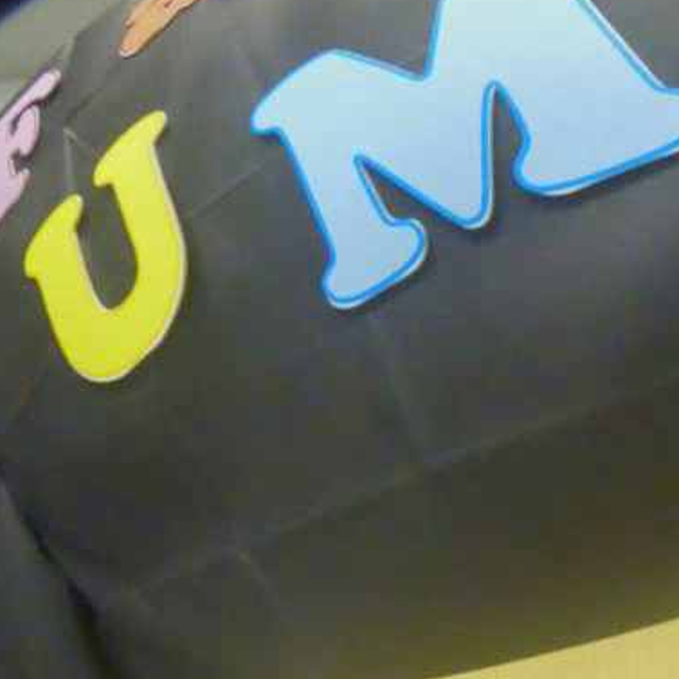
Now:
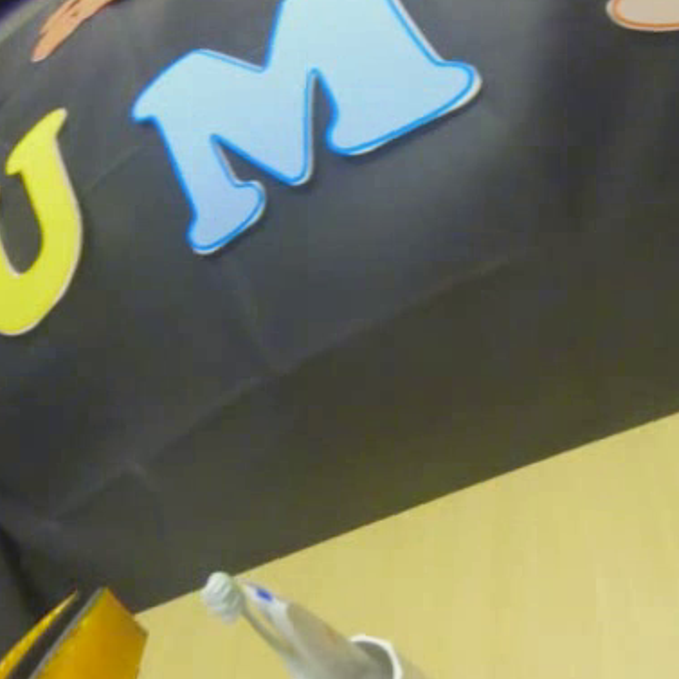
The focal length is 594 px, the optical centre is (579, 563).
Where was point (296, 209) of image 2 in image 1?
[467, 261]
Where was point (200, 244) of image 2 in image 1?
[339, 294]
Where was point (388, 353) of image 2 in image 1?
[585, 450]
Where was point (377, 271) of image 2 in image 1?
[578, 346]
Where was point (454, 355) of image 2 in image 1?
[670, 458]
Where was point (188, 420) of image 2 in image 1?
[315, 508]
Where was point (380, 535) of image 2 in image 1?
[570, 671]
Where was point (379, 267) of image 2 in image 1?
[580, 342]
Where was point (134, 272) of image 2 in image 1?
[251, 322]
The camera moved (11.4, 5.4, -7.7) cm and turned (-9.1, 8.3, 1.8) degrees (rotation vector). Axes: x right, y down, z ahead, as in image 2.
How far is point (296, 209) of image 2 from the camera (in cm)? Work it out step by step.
Match in image 1: (467, 261)
Lens distortion: too large to triangulate
Depth ≈ 40.2 cm
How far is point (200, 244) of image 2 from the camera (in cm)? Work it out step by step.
Match in image 1: (339, 294)
Lens distortion: too large to triangulate
Depth ≈ 41.9 cm
